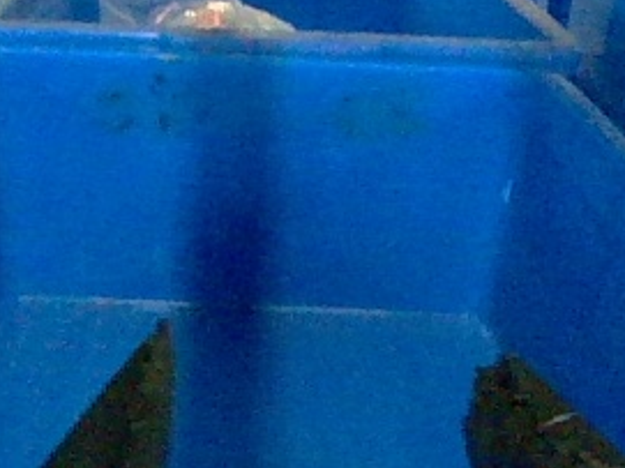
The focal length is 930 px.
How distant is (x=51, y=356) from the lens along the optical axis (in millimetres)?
502

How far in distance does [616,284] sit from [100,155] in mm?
271

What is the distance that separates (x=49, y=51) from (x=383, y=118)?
185 millimetres

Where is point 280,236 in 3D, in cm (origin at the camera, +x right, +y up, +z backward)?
(-2.0, -0.1, -53.9)

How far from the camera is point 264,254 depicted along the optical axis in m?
0.544

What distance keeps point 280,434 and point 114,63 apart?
0.211m

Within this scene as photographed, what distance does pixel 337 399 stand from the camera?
50.1 centimetres

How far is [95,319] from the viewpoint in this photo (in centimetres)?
53.3

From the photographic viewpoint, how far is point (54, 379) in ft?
1.596

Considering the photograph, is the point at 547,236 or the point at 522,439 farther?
the point at 547,236

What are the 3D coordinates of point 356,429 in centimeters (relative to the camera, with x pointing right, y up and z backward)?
(2.1, -9.9, -48.5)

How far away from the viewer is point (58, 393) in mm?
478

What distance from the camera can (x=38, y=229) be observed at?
0.522 meters

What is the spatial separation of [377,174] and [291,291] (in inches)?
3.49

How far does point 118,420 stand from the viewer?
0.085 metres

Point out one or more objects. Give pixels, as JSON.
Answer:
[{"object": "clear plastic bag", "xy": [174, 3]}]

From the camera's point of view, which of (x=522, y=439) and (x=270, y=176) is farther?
(x=270, y=176)
